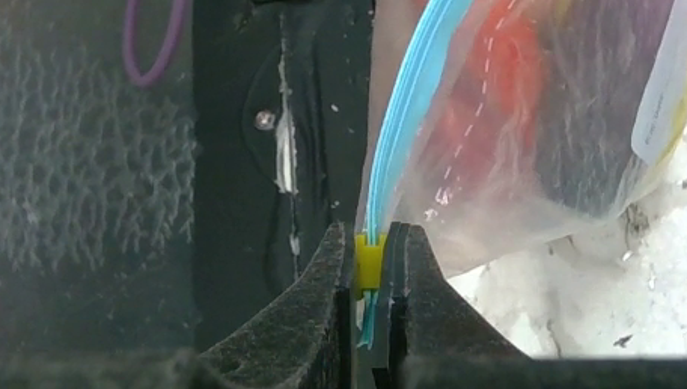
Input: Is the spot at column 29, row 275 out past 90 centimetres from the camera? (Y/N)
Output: N.
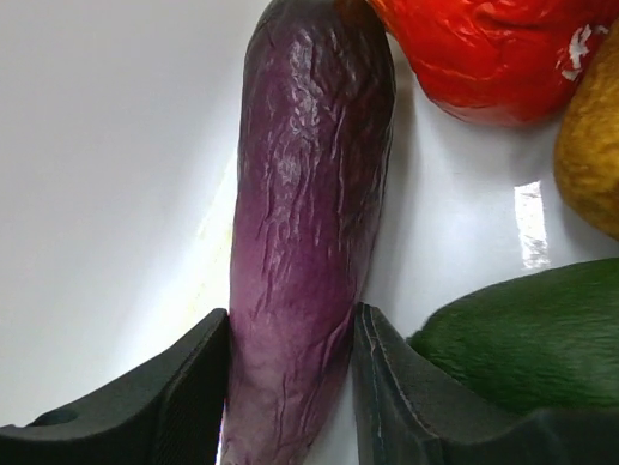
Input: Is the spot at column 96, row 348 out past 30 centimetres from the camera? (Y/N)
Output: N.
